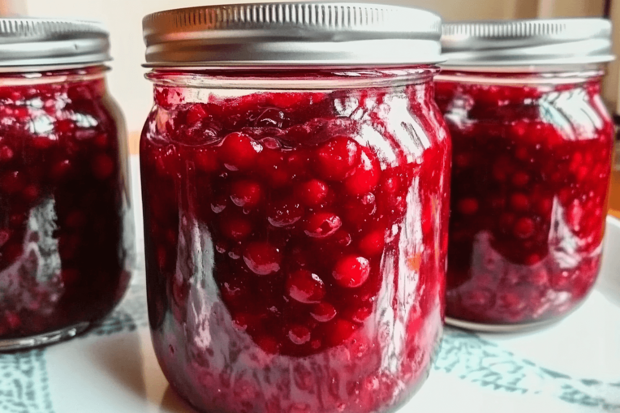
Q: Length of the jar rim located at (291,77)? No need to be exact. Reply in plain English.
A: Lengthwise, the jar rim located at (291,77) comes in at around 9cm.
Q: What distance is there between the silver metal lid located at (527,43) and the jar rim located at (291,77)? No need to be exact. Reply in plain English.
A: The distance of the silver metal lid located at (527,43) from the jar rim located at (291,77) is about 10cm.
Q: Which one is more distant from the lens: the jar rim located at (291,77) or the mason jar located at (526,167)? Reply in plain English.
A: Of the jar rim located at (291,77) and the mason jar located at (526,167), the one sitting further away is the mason jar.
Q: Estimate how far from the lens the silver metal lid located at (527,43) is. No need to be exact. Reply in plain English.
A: The silver metal lid located at (527,43) lies at roughly 32cm from the camera.
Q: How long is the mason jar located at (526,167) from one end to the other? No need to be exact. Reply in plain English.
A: The estimated length of the mason jar located at (526,167) is 11cm.
